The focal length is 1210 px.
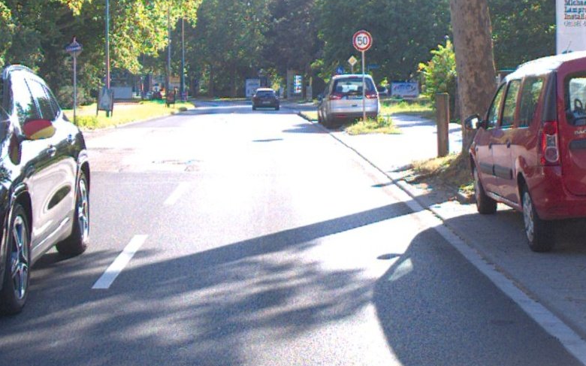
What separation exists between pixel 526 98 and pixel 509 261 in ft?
5.95

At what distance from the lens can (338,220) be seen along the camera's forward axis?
1289cm

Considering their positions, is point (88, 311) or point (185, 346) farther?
point (88, 311)

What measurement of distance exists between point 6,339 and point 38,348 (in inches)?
16.0

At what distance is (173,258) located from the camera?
10341 millimetres

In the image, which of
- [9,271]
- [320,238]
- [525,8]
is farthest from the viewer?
[525,8]

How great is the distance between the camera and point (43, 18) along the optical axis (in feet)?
228

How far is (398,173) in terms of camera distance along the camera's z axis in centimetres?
1933

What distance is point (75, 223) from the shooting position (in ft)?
33.9

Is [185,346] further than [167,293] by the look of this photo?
No

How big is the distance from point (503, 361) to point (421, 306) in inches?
63.3

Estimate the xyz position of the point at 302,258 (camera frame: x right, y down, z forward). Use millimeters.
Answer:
(80, 604, 10300)

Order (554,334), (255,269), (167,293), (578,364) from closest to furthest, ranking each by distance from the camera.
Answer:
(578,364) < (554,334) < (167,293) < (255,269)

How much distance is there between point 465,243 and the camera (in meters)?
11.2

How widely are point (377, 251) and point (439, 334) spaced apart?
10.9ft

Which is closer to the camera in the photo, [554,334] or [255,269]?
[554,334]

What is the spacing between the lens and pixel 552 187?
33.3 feet

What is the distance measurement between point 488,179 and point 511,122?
1.18 meters

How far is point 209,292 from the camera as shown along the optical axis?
8.67m

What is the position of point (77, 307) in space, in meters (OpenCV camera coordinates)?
(-1.43, 0.78, 8.11)

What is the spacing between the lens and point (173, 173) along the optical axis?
19.2 m

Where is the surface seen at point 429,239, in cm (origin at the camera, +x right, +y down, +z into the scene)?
(129, 50, 1158)

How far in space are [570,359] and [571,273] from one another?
8.86 feet
